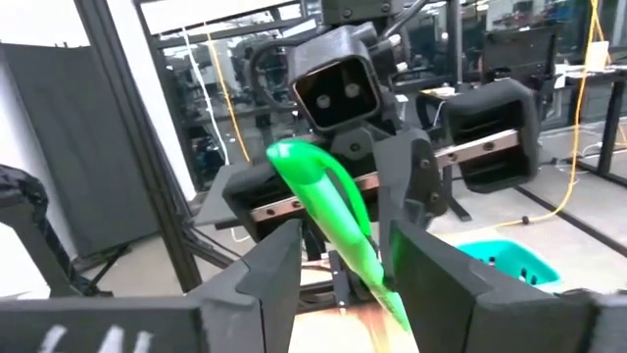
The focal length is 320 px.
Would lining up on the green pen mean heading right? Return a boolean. false
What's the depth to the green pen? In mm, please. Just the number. 95
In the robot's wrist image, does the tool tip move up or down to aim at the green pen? up
